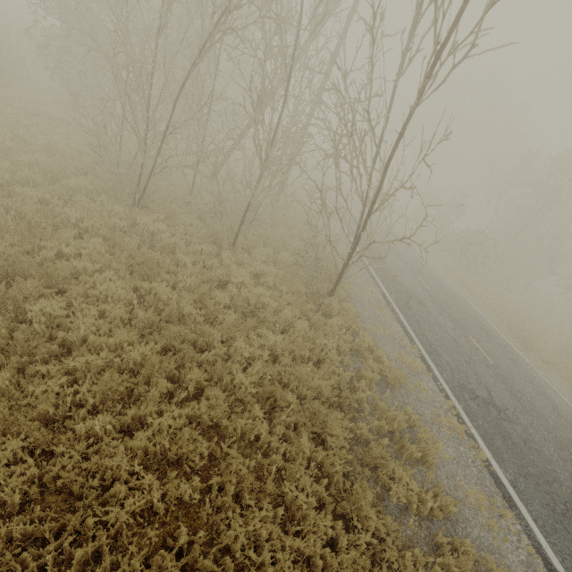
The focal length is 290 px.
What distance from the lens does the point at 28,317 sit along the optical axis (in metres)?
5.28

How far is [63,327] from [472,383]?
11.5 m

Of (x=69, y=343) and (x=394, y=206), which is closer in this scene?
(x=69, y=343)

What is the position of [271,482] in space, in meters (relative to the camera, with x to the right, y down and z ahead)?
(-0.25, 3.30, 4.82)

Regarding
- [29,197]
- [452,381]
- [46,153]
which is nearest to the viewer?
[29,197]

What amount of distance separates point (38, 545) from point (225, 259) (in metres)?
6.98

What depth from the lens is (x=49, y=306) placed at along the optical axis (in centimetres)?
534

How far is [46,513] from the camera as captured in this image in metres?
3.56

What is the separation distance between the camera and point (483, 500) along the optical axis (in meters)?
6.22

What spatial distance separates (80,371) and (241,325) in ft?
10.7

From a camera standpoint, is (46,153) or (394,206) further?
(394,206)

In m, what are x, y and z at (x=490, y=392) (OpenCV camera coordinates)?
(6.77, 3.54, 9.48)

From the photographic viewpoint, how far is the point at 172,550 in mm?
3809

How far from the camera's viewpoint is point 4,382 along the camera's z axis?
423 cm

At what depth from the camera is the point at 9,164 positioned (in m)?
8.67

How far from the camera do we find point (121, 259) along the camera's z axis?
7418mm

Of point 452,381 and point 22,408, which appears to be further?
point 452,381

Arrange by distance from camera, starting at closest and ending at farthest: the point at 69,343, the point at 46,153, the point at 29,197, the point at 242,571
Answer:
the point at 242,571
the point at 69,343
the point at 29,197
the point at 46,153

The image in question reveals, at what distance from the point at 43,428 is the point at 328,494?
4673 mm

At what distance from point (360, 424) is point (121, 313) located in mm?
5757

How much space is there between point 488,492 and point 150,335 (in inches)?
330
